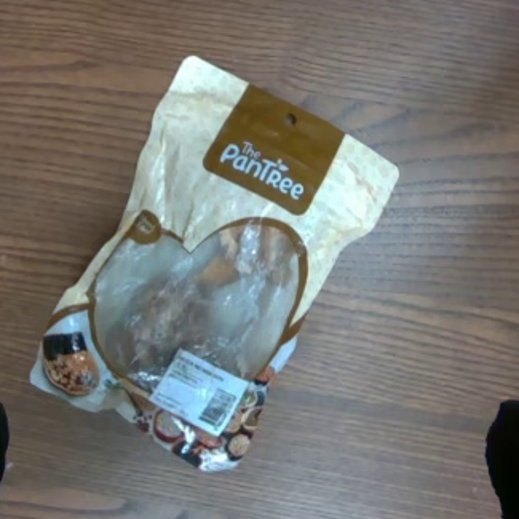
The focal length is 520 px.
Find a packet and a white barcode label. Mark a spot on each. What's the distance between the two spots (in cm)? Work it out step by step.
Packet: pixel (262, 189), depth ~ 30.7 cm
White barcode label: pixel (198, 392), depth ~ 30.8 cm
Difference across the image ~ 12.6 cm
Depth difference = 30.8 - 30.7 = 0.1 cm
Straight-line distance = sqrt(difference across the image**2 + depth difference**2) = sqrt(12.6**2 + 0.1**2) = 12.6 cm
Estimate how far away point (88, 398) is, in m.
0.312
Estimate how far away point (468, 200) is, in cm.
33.5
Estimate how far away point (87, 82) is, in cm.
34.0
